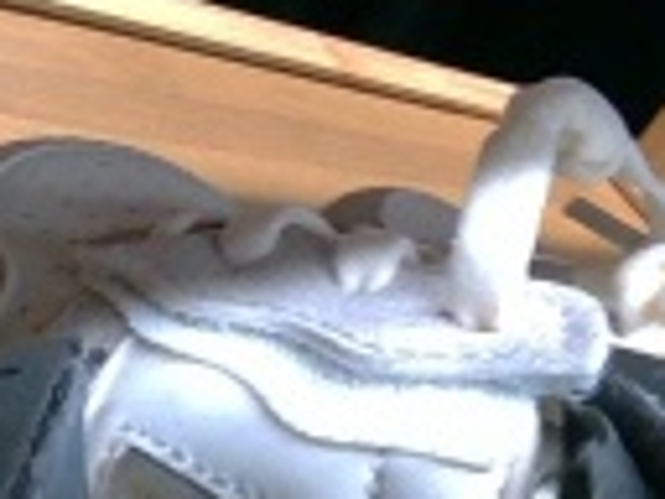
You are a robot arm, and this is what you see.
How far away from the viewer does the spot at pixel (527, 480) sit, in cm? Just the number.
9.1
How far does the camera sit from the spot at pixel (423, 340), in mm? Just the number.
99
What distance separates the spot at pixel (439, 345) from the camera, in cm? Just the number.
9.9
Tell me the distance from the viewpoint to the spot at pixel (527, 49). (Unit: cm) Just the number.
149.5
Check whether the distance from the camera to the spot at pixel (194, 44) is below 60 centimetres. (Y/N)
Y
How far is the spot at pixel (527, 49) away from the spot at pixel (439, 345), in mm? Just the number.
1439
